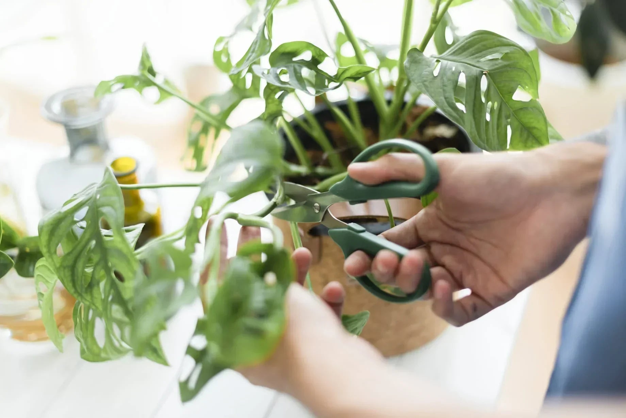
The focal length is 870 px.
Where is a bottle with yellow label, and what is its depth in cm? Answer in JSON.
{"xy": [137, 201], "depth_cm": 85.6}
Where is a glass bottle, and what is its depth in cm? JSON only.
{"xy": [85, 146], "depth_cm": 87.0}
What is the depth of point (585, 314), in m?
0.562
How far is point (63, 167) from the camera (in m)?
0.869
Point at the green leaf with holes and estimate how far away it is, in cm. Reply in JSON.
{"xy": [97, 268], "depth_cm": 65.7}
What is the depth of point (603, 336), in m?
0.558
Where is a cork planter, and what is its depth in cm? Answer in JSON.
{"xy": [375, 219], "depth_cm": 75.9}
